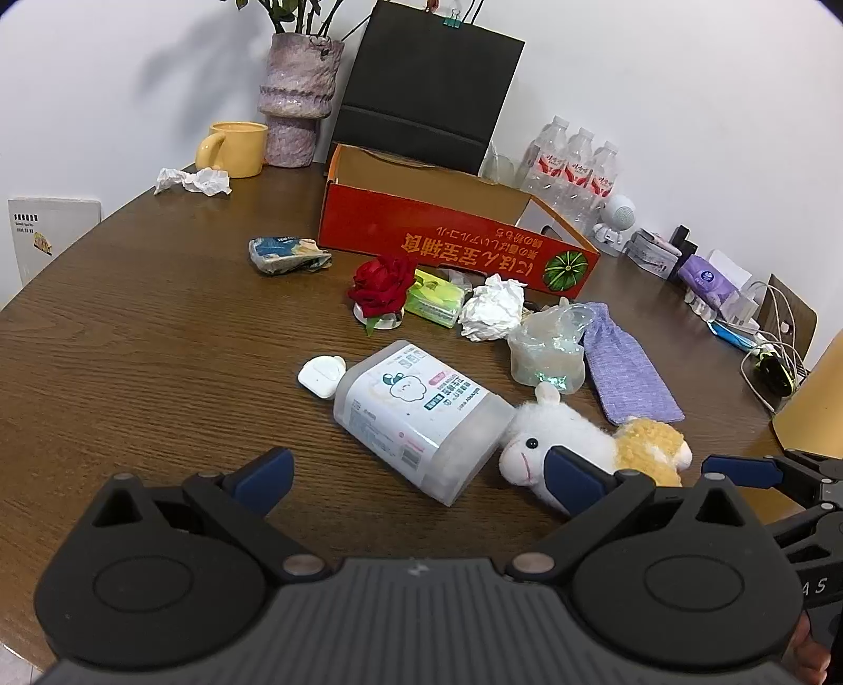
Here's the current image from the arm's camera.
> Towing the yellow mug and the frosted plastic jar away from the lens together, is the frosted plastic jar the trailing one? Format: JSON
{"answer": "yes"}
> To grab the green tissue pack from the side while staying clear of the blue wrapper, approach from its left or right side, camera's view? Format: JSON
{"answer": "right"}
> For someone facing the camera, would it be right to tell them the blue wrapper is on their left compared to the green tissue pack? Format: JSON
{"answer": "no"}
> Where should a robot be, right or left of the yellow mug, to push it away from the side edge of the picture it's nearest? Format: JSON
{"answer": "left"}
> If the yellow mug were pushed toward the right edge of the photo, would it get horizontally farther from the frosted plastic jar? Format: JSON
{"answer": "no"}
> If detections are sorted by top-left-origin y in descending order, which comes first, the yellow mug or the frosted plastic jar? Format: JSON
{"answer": "the frosted plastic jar"}
